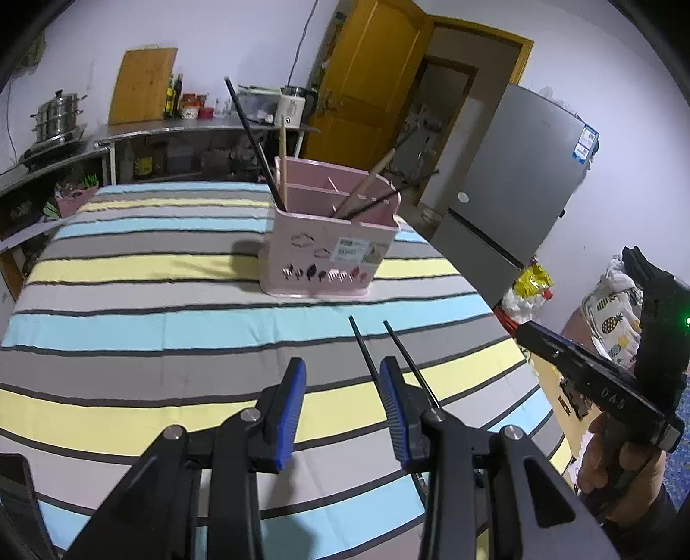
### By what amount is pixel column 261, row 175 deeper than pixel column 257, row 446?
Options: 34.7 in | 58.6 in
58.6 in

### How far apart, point to point, are pixel column 417, row 339 and pixel column 534, row 194?
Options: 41.9 in | 24.7 in
41.9 in

### Distance from camera to the pink utensil holder at column 328, row 254: does it exceed 7 in?
Options: Yes | No
Yes

### Next, the distance between the pink utensil holder at column 328, row 254 and pixel column 261, row 175.
Options: 27.7 in | 60.8 in
60.8 in

### Which of pixel column 534, row 194 and pixel column 522, row 396 is at the greater distance from the camera?
Options: pixel column 522, row 396 | pixel column 534, row 194
pixel column 534, row 194

